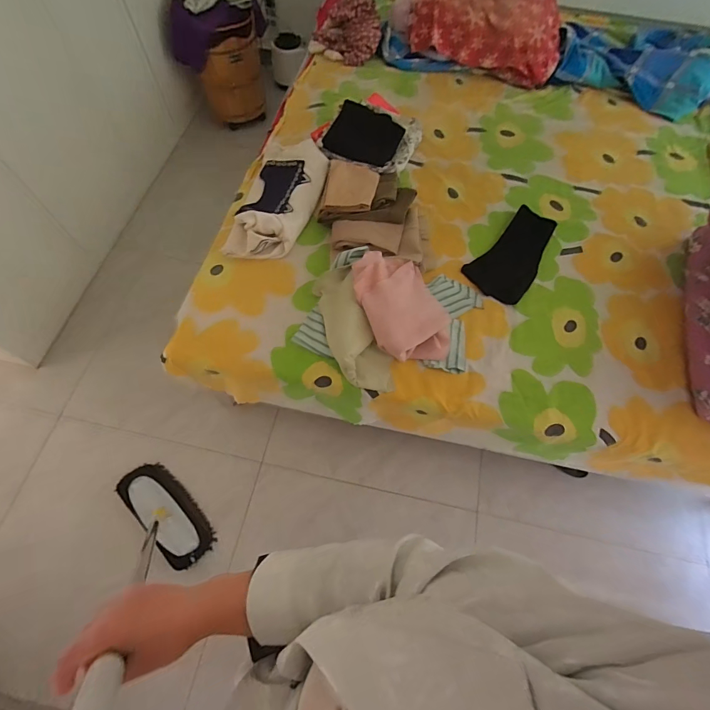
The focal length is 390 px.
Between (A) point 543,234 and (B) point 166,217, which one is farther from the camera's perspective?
(B) point 166,217

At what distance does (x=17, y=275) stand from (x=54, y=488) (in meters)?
0.853

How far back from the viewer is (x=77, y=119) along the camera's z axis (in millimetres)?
1660

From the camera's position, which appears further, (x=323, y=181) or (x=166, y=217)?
(x=166, y=217)

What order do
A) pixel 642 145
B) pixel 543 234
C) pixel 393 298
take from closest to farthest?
pixel 393 298
pixel 543 234
pixel 642 145

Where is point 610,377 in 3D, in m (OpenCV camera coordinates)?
(0.688, 0.060, 1.037)

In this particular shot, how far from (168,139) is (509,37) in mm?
1649

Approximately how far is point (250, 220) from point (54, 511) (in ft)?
4.460

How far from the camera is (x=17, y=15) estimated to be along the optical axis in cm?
139.7

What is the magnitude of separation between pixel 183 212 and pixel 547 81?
1.831 m

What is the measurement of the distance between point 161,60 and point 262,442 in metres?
1.816

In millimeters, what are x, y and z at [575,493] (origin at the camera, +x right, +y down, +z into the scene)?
(835, 524, 1461)

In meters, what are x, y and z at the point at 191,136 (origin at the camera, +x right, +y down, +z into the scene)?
(-0.862, -1.156, 2.036)

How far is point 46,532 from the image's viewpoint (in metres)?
1.464

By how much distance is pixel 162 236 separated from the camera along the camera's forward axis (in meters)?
2.015

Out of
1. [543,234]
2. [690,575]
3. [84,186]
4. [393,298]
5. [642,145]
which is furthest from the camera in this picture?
[84,186]

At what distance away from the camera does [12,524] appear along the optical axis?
139.8 cm

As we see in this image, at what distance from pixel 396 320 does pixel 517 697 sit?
888mm

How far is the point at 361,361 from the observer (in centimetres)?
105.1

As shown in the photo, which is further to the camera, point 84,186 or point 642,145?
point 84,186

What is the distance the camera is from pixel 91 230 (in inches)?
69.32

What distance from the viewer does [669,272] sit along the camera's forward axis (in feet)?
4.048

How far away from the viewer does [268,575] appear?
367 millimetres
